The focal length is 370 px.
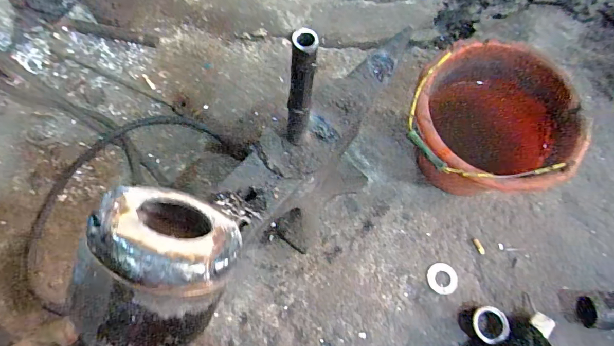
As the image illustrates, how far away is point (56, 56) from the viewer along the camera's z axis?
32.96 inches

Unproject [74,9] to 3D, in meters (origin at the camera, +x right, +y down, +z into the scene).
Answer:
(-0.539, -0.379, 0.846)

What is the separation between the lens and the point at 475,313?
63.6cm

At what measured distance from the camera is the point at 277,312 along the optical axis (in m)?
0.653

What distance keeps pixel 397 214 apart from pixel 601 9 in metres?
0.872

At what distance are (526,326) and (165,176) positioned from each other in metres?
0.718

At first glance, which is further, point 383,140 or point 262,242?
point 383,140

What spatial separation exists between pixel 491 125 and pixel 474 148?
0.058 m

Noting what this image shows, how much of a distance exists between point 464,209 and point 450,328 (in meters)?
0.227

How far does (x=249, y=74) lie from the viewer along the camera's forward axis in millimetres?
847

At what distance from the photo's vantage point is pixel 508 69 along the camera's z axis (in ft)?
2.277

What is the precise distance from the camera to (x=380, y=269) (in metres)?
0.687

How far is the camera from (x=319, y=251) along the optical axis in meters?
0.695

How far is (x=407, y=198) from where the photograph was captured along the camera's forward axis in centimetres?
74.6

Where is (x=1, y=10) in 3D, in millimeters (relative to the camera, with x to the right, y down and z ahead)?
(-695, -370, 830)

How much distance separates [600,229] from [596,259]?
2.54 inches

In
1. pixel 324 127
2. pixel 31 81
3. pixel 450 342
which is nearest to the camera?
pixel 324 127

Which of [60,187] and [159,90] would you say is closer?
[60,187]

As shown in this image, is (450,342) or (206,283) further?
(450,342)

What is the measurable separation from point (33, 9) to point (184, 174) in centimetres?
53.3

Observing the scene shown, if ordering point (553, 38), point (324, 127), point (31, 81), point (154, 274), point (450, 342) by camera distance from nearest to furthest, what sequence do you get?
point (154, 274), point (324, 127), point (450, 342), point (31, 81), point (553, 38)

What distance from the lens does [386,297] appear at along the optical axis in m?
0.668

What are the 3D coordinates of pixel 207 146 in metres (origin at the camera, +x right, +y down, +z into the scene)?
(-0.210, -0.055, 0.771)
